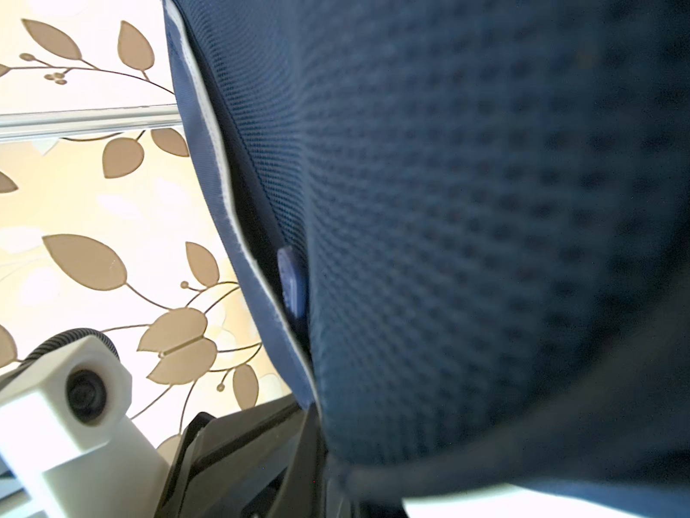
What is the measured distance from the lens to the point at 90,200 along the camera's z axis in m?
0.578

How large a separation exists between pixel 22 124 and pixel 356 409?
79.9 centimetres

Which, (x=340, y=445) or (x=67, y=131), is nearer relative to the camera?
(x=340, y=445)

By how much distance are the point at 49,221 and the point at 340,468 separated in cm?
74.6

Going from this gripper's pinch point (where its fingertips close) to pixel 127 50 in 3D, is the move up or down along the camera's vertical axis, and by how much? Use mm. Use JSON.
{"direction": "up", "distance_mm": 382}

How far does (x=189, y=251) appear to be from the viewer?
0.673m

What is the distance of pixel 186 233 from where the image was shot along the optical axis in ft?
2.207

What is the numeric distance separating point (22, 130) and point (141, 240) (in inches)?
10.55

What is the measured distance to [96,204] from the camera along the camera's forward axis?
58.3cm

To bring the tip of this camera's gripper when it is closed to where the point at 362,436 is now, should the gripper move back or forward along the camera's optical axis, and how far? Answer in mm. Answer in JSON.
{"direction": "back", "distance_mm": 19}

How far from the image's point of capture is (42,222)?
0.532 meters

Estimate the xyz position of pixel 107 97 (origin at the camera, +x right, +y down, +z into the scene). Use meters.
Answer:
(-0.477, -0.301, 0.557)

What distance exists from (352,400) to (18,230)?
751 mm

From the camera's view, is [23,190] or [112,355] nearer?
[112,355]

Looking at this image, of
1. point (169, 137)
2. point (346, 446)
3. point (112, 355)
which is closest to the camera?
point (346, 446)

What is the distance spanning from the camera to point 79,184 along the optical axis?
57.1cm

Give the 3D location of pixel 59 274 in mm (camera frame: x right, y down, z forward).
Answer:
(-554, 29, 537)

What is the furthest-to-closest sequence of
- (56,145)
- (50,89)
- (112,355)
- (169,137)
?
(169,137), (56,145), (50,89), (112,355)

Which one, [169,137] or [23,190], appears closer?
[23,190]

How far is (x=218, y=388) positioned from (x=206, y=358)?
0.074 m

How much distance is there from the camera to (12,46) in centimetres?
40.1

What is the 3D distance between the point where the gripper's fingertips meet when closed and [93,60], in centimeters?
67.4

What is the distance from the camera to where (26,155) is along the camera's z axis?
53.0cm

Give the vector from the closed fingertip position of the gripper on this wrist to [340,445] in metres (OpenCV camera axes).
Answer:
(0.002, 0.000, -0.013)

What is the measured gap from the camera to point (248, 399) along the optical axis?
71.6 centimetres

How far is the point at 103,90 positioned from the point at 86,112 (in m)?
0.071

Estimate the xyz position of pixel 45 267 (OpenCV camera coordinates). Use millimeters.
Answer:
(-571, 16, 527)
